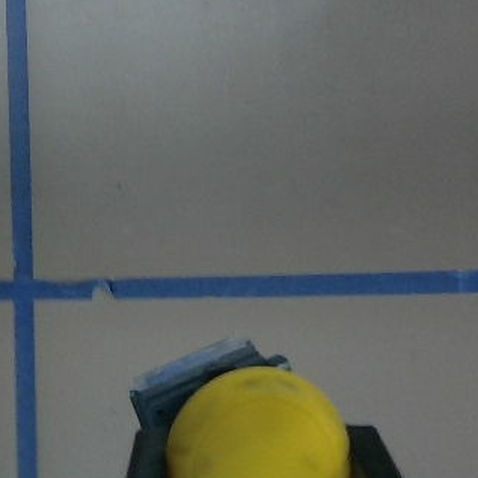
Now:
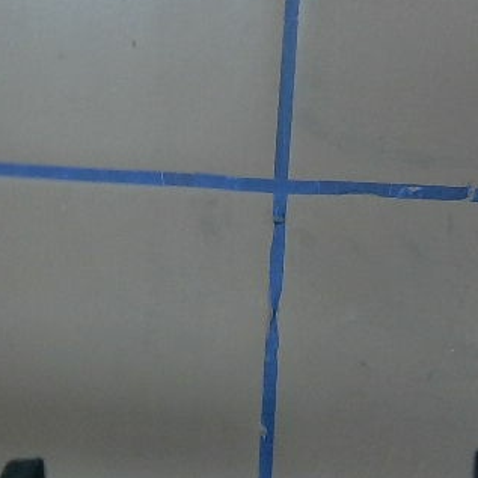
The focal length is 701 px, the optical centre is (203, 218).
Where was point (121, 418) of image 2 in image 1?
[298, 148]
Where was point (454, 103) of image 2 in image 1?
out of view
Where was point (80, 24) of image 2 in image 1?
out of view
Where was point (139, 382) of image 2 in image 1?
[323, 85]
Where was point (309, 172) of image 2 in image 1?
out of view
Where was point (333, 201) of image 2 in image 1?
out of view
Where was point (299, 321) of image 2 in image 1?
out of view
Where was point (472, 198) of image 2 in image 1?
out of view
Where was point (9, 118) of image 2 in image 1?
out of view
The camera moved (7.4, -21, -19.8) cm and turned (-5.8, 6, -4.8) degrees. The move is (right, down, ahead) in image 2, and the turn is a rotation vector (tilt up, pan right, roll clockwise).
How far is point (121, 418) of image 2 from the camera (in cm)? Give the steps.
In image 1: (298, 148)
Lens distortion: small
Without the rotation = (298, 148) rotated by (5.8, -6, 4.8) degrees = (233, 82)
Parallax in y = 82 - 418 = -336 px
Pixels from centre = 82 - 218 = -136 px
Depth = (focal length · move down - pixels from centre · move ahead) / parallax = (701 · (-21) - (-136) · (-19.8)) / (-336) = (-14721 - 2692.8) / (-336) = -17413.8 / (-336) = 51.8 cm
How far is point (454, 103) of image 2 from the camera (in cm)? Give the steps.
In image 1: out of view, so can't triangulate
Depth by eye ≈ 48.9 cm
